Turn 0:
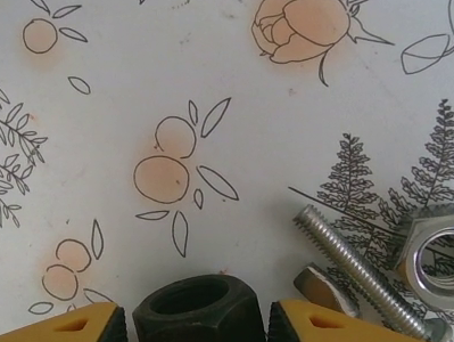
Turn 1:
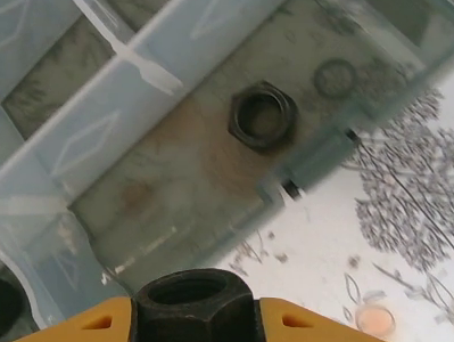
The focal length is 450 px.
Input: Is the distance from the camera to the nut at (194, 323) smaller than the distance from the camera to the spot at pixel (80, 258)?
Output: Yes
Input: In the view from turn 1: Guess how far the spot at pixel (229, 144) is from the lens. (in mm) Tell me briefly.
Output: Estimated at 183 mm.
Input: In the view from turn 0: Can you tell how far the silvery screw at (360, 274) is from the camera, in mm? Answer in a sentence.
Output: That's 93 mm.
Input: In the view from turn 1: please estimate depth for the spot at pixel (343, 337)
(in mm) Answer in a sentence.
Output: The depth is 76 mm.
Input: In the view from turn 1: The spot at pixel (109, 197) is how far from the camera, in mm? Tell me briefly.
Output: About 195 mm from the camera.
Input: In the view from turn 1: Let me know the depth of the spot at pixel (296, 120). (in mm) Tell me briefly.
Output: Roughly 176 mm.
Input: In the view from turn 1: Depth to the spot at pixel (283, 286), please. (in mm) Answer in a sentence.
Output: Its depth is about 174 mm.
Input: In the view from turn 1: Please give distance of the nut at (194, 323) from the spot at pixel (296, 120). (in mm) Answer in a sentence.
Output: I get 112 mm.
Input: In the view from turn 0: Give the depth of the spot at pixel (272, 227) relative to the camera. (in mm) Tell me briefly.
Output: Close to 99 mm.
